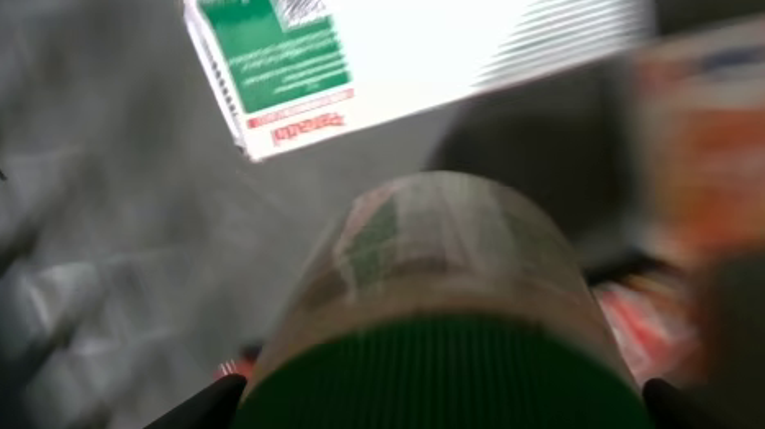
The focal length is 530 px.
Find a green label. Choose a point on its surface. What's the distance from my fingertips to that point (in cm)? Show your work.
Where the fingertips would meet: pixel (444, 408), depth ≈ 9.5 cm
Green label: pixel (269, 20), depth ≈ 15.1 cm
Ahead = object depth - fingertip depth = 15.1 - 9.5 = 5.6 cm
Right of the fingertips ≈ -5.0 cm
Down from the fingertips ≈ -9.0 cm
Distance = sqrt(ahead^2 + right^2 + down^2) = sqrt(5.6^2 + (-5.0)^2 + (-9.0)^2) = 11.7 cm
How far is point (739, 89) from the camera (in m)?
0.16
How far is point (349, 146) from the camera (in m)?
0.18
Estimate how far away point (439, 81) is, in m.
0.16
